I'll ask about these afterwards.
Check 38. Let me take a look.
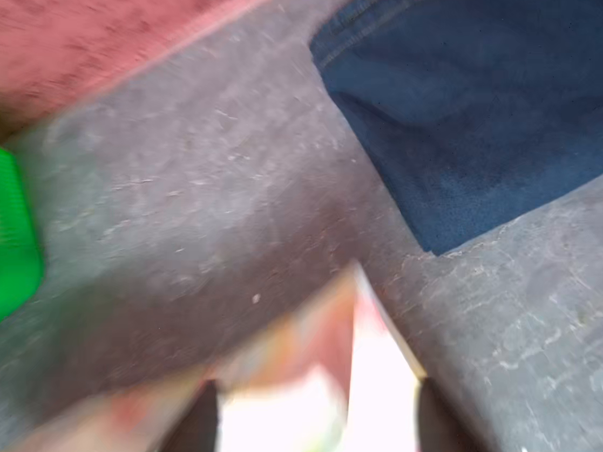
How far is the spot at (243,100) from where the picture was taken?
37.5 cm
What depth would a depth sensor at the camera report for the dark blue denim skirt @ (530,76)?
25.0 cm
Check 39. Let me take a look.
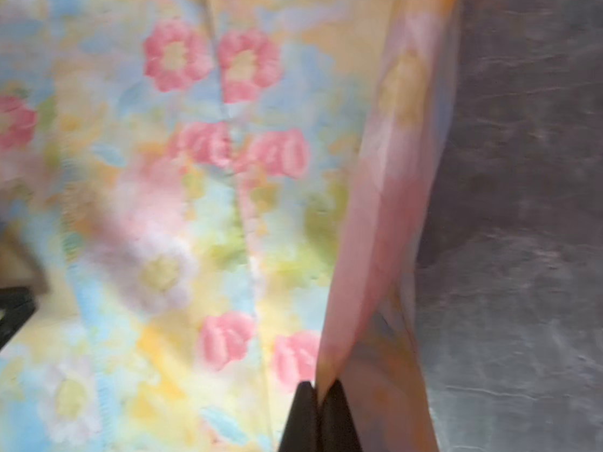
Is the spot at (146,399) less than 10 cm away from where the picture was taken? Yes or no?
No
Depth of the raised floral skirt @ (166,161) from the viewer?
22.9 cm
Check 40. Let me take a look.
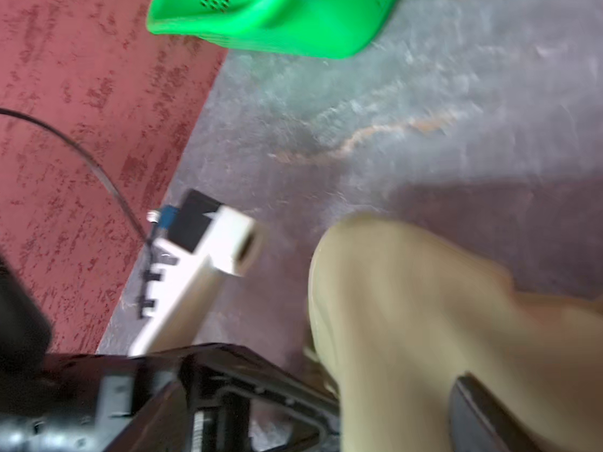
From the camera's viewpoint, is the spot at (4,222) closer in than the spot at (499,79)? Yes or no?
No
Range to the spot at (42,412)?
17.7 cm
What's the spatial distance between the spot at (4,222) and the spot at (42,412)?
40.1 cm
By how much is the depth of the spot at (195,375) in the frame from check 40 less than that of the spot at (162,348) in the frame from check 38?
19.9 cm
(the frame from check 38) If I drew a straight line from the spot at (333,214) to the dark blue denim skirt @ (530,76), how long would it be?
18.1 cm
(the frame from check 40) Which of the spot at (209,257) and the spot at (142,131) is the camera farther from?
The spot at (142,131)
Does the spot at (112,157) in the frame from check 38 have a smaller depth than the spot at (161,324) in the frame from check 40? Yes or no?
No
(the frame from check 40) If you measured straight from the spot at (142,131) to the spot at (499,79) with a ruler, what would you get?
48.1 cm
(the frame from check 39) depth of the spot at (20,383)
25.3 cm
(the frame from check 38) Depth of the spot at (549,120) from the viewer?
24.1 cm
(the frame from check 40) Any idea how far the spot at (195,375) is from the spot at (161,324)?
3.5 cm
